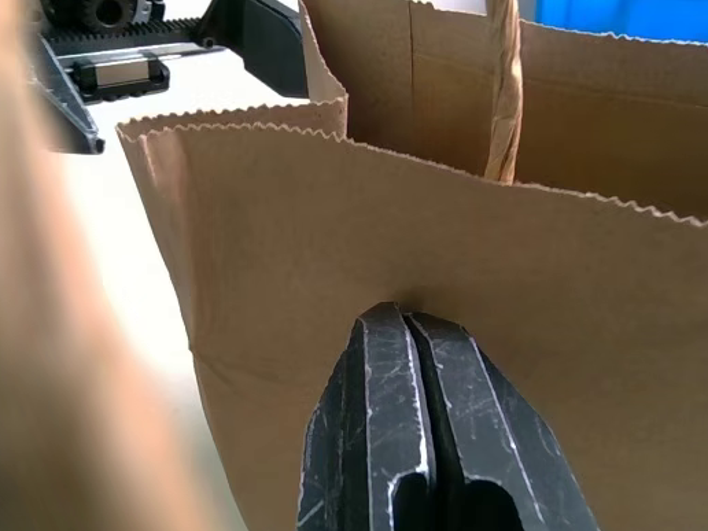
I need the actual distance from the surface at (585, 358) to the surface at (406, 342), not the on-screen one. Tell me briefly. Somewhere around 3.1 cm.
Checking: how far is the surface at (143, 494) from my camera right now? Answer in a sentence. The camera is 9.1 cm from the surface at (143, 494).
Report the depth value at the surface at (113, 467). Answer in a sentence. The depth is 11.8 cm.
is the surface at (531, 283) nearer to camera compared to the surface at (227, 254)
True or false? true
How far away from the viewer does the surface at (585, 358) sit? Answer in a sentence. It's roughly 8.8 cm from the lens.
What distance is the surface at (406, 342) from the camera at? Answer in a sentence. The camera is 8.1 cm from the surface at (406, 342).
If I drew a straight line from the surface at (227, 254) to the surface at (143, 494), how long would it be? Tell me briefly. Straight line: 4.7 cm.
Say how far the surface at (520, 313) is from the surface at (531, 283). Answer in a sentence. I get 0.6 cm.
